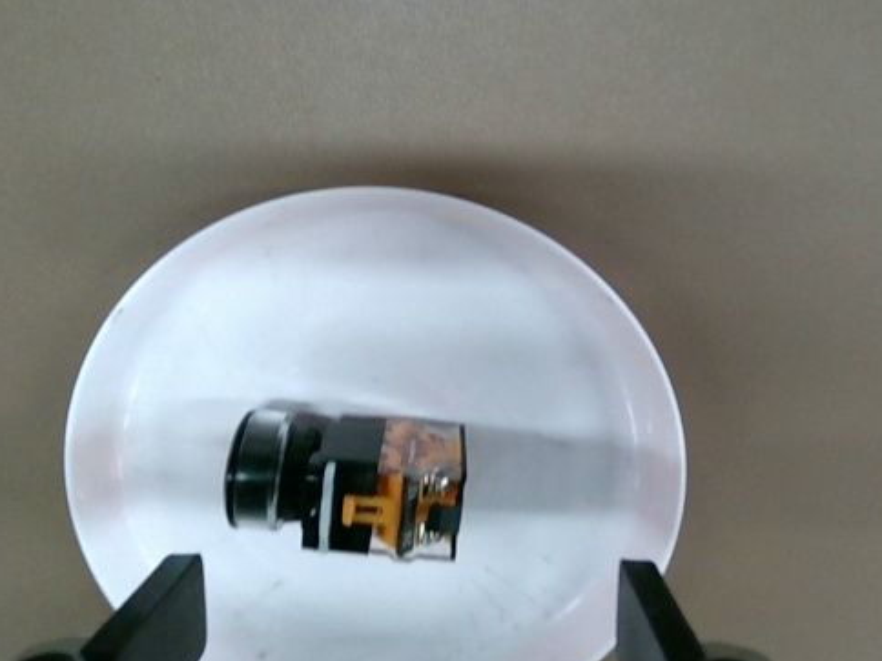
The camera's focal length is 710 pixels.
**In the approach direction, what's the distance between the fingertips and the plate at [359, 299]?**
Approx. 0.055 m.

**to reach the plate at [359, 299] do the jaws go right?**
No

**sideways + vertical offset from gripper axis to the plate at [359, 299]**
Left: 0.020 m / up: 0.060 m.

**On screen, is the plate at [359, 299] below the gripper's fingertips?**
No.

